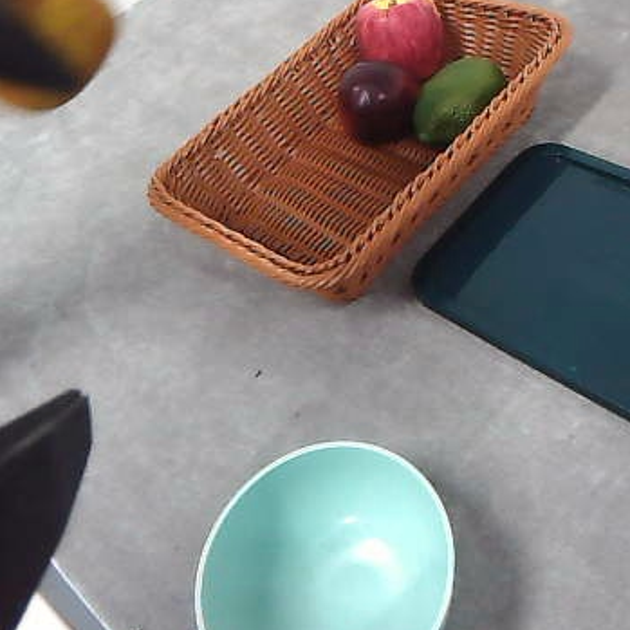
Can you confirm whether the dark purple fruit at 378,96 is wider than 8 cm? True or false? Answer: false
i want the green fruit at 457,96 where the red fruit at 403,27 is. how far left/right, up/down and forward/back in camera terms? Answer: 3.7 cm to the left / 5.9 cm up / 5.1 cm forward
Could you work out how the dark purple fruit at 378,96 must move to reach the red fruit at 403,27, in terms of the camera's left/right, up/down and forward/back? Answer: 1.9 cm to the right / 5.7 cm up / 3.5 cm forward
